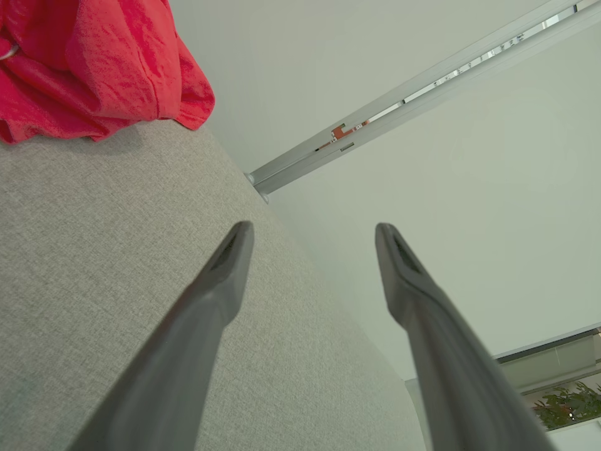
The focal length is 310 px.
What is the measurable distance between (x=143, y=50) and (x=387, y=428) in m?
0.624

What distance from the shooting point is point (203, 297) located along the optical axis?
0.248 feet

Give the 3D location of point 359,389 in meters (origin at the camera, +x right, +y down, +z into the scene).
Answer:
(0.092, 0.256, 0.483)

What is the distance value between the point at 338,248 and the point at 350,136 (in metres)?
0.327

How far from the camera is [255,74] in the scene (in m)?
0.653

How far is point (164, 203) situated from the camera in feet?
0.893

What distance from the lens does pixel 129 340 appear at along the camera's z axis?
0.198 metres

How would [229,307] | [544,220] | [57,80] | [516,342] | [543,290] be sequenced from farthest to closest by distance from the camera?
[516,342]
[543,290]
[544,220]
[57,80]
[229,307]

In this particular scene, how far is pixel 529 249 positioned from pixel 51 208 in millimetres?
1048

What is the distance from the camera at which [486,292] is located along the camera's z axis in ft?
3.096

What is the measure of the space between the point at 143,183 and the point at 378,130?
0.572 metres

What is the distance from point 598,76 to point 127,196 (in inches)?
36.18

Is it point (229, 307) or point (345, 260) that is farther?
point (345, 260)

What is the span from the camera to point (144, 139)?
0.941 feet

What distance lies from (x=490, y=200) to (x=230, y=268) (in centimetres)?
86.6

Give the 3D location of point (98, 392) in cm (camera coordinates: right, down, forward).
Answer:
(-11.3, 9.4, 17.2)

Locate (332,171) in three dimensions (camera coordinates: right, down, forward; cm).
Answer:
(8.2, -13.5, 76.3)

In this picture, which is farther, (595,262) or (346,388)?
(595,262)

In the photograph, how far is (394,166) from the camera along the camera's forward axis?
747mm

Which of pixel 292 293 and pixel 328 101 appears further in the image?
pixel 328 101

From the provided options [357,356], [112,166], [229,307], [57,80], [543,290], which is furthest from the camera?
[543,290]

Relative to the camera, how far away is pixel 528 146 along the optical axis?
0.704m

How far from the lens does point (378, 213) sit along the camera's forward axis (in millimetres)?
816
